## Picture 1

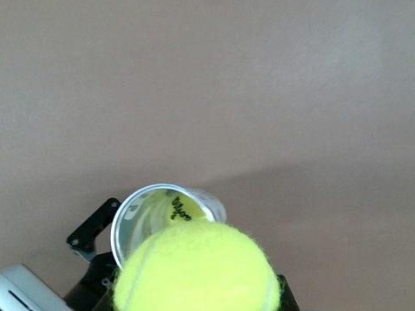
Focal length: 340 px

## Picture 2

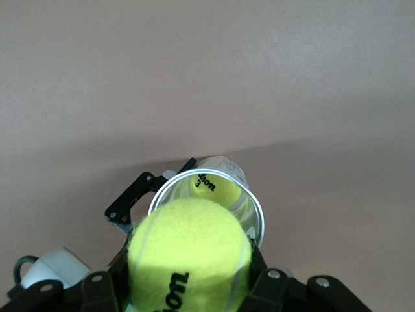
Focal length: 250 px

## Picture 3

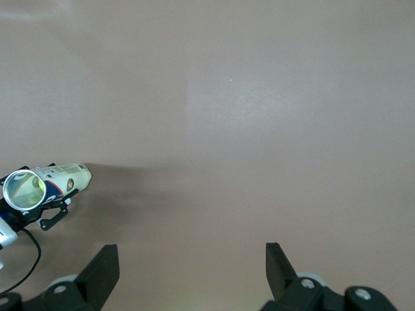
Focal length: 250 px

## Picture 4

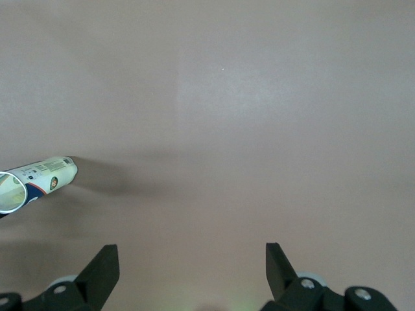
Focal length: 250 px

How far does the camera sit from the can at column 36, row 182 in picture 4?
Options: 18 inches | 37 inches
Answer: 18 inches
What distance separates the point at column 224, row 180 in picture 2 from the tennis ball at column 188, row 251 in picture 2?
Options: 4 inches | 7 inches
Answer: 7 inches
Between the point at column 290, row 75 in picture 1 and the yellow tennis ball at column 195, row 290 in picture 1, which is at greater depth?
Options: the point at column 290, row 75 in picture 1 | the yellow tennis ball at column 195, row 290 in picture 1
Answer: the point at column 290, row 75 in picture 1
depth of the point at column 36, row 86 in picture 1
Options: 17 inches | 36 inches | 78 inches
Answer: 17 inches
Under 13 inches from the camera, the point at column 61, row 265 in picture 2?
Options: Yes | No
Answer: Yes
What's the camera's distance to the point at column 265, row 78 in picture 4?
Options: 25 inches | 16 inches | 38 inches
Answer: 25 inches
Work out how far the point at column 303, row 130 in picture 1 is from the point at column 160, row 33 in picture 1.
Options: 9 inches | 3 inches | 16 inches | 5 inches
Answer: 9 inches
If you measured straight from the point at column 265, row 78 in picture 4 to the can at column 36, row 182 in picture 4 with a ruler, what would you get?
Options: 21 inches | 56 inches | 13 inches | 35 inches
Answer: 21 inches
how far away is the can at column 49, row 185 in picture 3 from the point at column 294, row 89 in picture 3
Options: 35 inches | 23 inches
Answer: 23 inches
